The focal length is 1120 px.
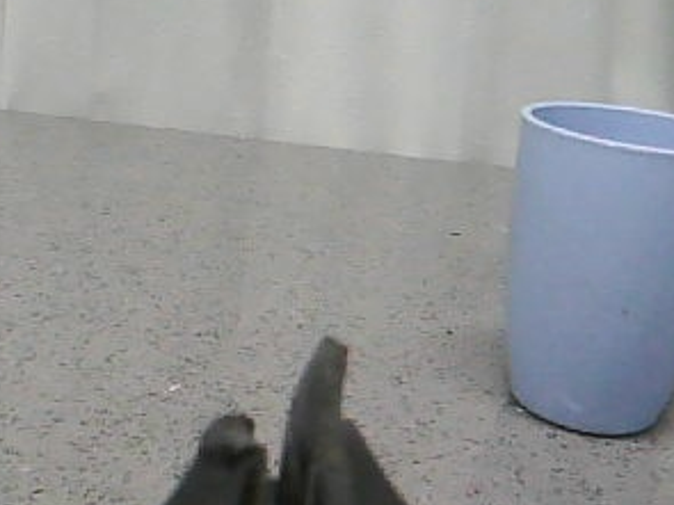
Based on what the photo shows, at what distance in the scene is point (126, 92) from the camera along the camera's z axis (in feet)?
2.567

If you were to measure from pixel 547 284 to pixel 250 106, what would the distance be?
1.443 feet

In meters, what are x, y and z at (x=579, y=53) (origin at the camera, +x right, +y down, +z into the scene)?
(0.166, -0.137, 0.778)

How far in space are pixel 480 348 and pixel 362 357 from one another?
5.5 centimetres

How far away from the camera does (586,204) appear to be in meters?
0.365

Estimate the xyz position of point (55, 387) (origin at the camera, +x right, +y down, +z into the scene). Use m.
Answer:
(-0.097, 0.046, 0.382)

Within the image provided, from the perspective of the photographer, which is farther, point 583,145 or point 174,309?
point 174,309

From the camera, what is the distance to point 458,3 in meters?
0.766

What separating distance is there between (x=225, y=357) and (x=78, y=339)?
0.185ft

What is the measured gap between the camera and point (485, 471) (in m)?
0.364

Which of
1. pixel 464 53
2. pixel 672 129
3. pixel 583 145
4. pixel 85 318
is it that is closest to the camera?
pixel 583 145

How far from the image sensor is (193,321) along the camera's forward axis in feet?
1.497

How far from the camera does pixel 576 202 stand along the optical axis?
36.7 centimetres

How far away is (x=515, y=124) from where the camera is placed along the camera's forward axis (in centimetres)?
79.5

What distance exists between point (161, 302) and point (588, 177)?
0.641 ft

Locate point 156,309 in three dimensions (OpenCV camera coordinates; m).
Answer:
(-0.075, 0.024, 0.462)

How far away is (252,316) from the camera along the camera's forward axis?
1.542ft

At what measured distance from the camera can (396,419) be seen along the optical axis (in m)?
0.392

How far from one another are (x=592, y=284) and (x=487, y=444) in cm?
6.4

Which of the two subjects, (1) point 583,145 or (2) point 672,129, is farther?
(2) point 672,129

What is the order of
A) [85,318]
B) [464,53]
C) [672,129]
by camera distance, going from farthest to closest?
[464,53] > [85,318] > [672,129]

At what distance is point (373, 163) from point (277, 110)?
0.080 metres
